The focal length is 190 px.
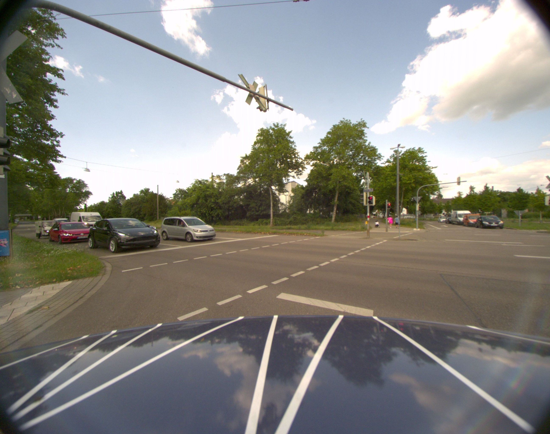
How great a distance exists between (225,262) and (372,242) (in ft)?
28.5

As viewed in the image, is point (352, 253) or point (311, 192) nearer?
point (352, 253)

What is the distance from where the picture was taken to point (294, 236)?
1474 cm

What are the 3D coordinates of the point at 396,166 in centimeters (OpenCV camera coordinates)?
(2060, -894, 3309)

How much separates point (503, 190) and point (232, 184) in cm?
9843

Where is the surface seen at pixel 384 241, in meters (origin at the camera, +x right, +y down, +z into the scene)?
(6.64, 1.38, 11.84)

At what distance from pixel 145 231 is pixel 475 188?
55.1 m

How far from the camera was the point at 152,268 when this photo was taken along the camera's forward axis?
6474mm

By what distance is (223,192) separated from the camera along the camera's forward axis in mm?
34056

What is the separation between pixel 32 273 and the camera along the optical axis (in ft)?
17.8

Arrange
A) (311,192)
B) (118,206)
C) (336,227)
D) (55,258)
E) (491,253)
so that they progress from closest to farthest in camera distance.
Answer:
(55,258), (491,253), (336,227), (311,192), (118,206)

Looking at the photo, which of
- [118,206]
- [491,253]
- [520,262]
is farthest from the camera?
[118,206]

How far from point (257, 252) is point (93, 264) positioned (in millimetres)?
5885

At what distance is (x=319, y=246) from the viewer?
1024 centimetres

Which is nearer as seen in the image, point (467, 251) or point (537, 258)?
point (537, 258)

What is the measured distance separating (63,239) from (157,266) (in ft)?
36.9

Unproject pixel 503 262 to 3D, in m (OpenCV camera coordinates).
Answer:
(7.68, 1.45, 6.53)

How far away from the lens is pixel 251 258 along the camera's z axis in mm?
7770

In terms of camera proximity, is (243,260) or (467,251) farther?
(467,251)

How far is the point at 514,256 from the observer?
24.3 feet

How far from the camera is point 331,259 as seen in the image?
289 inches

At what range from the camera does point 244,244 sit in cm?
1158

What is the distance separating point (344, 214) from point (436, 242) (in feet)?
87.3
